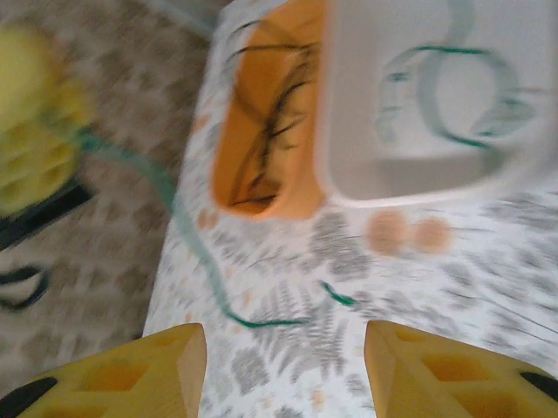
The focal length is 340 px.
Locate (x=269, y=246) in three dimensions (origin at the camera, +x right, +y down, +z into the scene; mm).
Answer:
(-14, 47, 419)

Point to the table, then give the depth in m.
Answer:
(453, 279), 0.245 m

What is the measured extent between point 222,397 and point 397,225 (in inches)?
12.55

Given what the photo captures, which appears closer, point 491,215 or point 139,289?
point 491,215

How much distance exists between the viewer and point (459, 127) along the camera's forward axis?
261 millimetres

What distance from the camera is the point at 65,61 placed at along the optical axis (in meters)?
0.620

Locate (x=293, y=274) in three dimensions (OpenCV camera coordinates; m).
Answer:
(0.013, 0.073, 0.376)

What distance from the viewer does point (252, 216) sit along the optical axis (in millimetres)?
343

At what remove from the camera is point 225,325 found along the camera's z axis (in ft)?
1.508

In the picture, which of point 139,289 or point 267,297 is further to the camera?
point 139,289

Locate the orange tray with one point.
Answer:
[261,205]

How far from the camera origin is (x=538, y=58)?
22.7 cm

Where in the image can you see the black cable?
(270, 131)

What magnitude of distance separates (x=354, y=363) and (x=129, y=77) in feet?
2.217

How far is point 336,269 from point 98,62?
2.042 ft

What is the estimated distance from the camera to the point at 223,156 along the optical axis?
43.4 centimetres

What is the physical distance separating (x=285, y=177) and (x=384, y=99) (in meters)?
0.148

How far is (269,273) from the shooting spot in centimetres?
40.8

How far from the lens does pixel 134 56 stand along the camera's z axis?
690 millimetres

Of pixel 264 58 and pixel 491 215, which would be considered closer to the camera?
pixel 491 215
